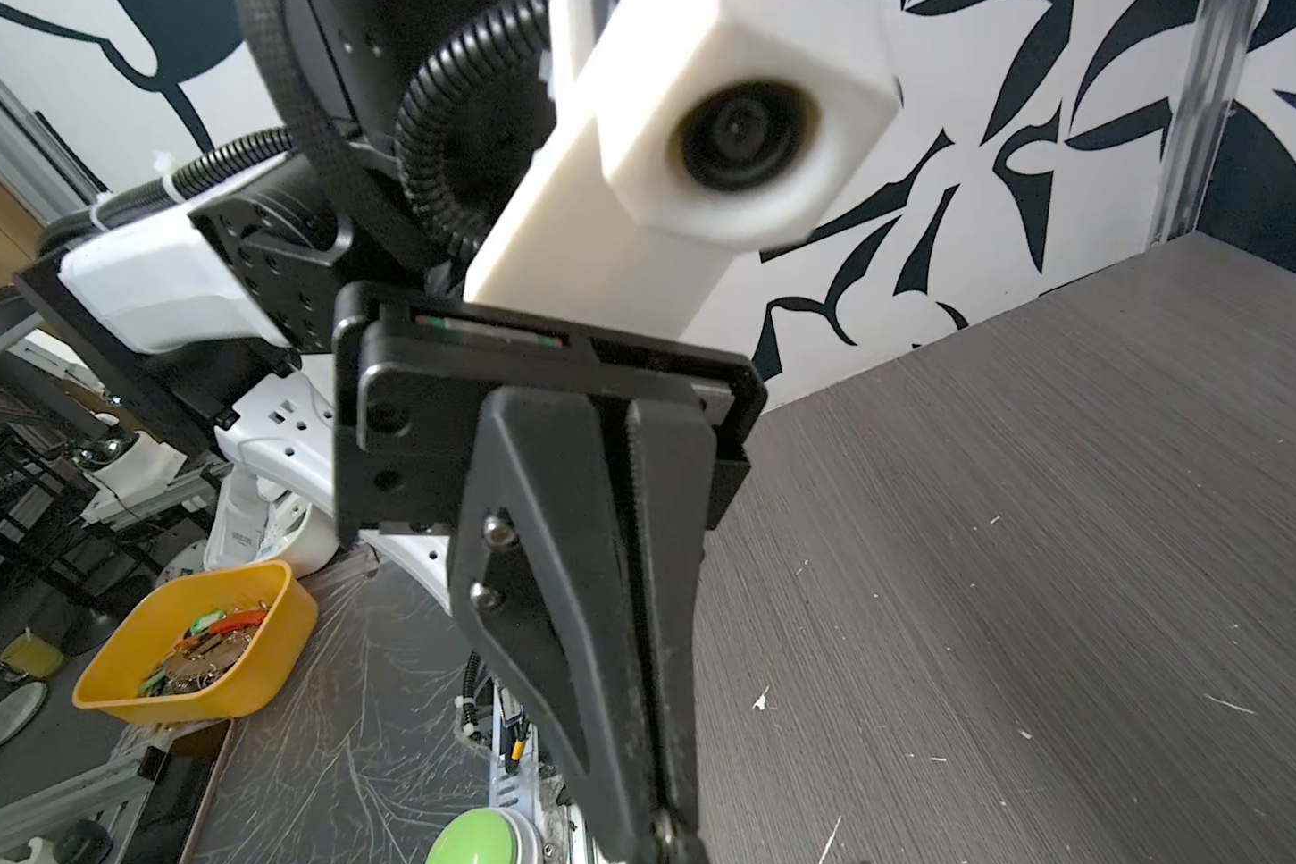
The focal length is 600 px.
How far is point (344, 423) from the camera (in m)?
0.12
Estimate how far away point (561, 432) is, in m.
0.12
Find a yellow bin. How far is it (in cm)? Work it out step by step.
Position in the image: (250, 585)
Edges: (86, 669), (312, 628)
Size in pixels = √((312 - 86)² + (669 - 628)²) = 230 px
Physical size ≈ 26.1 cm
Depth = focal length × physical size / size in pixels = 600 × 26.1 / 230 = 68.1 cm
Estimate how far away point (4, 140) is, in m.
0.46
